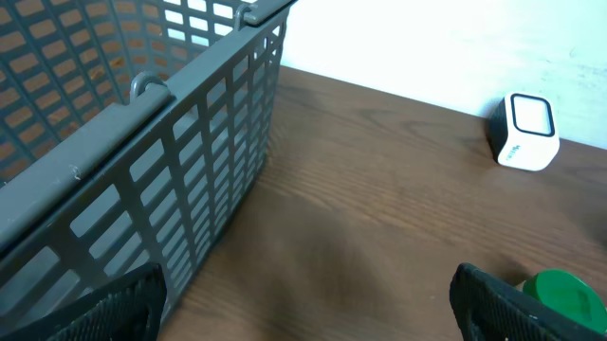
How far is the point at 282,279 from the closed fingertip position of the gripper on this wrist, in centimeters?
29.0

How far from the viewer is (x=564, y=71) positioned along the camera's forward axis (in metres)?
0.544

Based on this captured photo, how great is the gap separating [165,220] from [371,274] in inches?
10.45

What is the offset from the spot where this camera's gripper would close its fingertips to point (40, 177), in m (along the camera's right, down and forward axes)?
(-0.085, -0.032, 0.003)

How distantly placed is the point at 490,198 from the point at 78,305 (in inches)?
21.59

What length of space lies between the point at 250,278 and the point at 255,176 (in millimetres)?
138

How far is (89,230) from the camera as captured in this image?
140 mm

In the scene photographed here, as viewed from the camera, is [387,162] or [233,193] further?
[387,162]

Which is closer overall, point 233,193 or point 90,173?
point 90,173

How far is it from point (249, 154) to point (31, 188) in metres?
0.250

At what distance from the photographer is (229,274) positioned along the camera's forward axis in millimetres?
364

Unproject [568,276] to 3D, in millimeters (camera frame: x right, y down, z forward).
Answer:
(278, 112, 323)

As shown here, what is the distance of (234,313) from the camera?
1.102ft

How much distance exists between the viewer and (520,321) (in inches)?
2.59

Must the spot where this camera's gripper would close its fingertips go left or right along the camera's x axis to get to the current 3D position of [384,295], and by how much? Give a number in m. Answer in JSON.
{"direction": "right", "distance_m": 0.095}

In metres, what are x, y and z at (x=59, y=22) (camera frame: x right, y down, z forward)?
(-0.282, -0.170, 0.348)

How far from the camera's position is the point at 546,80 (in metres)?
0.561

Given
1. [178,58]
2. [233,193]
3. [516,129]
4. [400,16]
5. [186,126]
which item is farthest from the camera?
[400,16]

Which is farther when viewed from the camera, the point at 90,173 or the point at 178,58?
the point at 178,58

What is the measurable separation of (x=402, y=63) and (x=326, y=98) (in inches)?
6.59

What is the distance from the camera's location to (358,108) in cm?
61.6

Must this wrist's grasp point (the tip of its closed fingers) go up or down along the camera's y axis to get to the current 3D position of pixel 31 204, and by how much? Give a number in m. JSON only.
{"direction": "up", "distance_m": 0.024}

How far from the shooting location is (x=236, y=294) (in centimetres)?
35.0

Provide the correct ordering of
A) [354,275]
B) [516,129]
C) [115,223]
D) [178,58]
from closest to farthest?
[115,223] → [354,275] → [178,58] → [516,129]

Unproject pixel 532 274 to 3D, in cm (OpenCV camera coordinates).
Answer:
(30.2, 13.8, 40.7)

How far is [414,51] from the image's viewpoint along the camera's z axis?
0.596 meters

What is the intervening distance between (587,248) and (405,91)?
407mm
